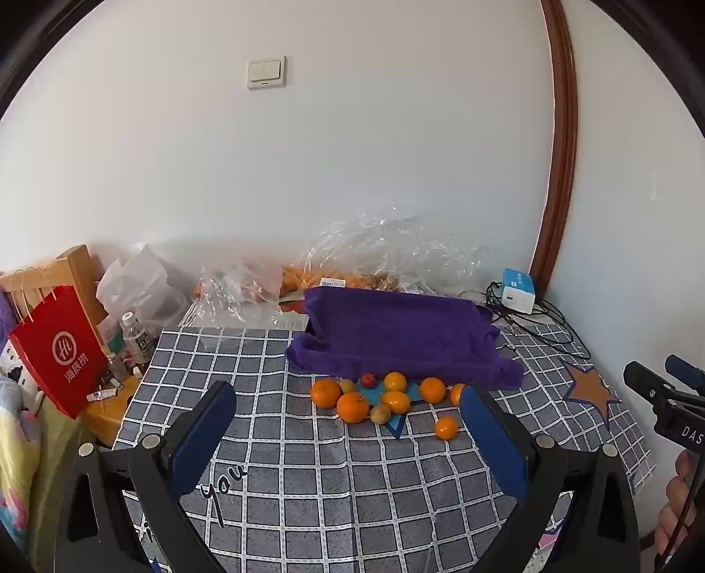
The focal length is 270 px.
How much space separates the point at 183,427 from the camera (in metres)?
0.069

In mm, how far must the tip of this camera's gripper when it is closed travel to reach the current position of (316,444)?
225

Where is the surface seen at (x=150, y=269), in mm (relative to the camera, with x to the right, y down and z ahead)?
(-469, -87, 515)

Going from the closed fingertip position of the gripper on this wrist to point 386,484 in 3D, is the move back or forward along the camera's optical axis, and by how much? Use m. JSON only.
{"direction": "forward", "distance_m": 0.128}

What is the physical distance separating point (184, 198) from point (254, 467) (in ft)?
2.063

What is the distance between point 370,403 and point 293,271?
37.3 cm

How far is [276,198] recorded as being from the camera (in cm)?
58.8

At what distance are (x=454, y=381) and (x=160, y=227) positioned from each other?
2.557 feet

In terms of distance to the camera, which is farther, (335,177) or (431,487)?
(335,177)

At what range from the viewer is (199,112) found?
0.449 m

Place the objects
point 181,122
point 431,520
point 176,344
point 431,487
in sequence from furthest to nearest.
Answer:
1. point 181,122
2. point 176,344
3. point 431,487
4. point 431,520

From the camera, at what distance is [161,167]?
19.86 inches

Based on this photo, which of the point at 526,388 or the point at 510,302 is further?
the point at 510,302

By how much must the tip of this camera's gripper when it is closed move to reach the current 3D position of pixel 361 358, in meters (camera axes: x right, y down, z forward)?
(0.020, 0.042, 0.261)

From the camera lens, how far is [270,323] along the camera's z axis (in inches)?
18.72

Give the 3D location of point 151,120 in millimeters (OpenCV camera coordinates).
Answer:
(-504, -473, 430)

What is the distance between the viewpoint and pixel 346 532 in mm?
206

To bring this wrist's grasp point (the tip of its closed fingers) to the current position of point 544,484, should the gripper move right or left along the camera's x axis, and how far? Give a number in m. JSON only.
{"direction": "right", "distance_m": 0.052}

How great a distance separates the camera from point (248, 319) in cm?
48.1

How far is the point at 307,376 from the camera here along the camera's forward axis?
40.2 centimetres

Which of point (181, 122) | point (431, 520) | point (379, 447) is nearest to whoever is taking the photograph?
point (431, 520)

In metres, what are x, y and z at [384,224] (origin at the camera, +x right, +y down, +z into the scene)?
(0.088, -0.194, 0.622)

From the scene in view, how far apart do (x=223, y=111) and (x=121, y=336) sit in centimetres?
64.3

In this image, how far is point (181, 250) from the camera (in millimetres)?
626

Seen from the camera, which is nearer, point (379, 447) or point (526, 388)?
point (379, 447)

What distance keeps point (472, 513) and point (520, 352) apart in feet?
1.117

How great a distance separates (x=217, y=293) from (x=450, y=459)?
0.488 meters
